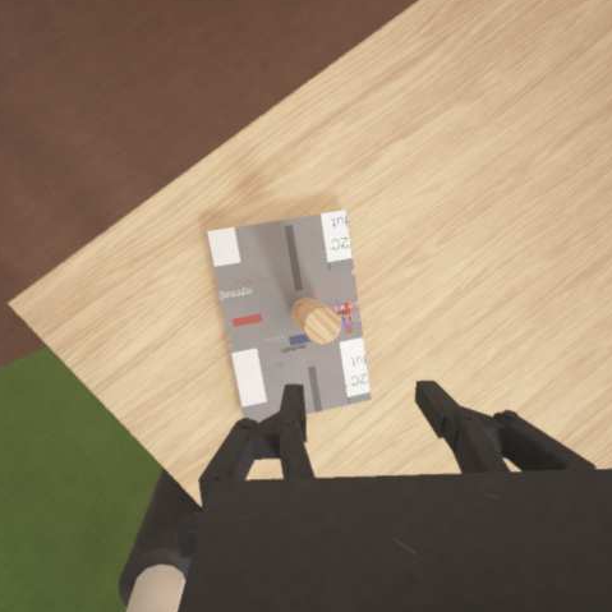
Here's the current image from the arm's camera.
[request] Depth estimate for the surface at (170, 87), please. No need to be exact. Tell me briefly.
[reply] Somewhere near 93 cm.
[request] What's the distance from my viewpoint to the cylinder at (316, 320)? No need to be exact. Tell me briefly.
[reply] It's 29 cm away.
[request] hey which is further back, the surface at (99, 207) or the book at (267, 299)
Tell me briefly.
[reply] Probably the surface at (99, 207).
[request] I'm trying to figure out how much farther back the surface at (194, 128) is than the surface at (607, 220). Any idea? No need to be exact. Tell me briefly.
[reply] 52 cm, approximately.
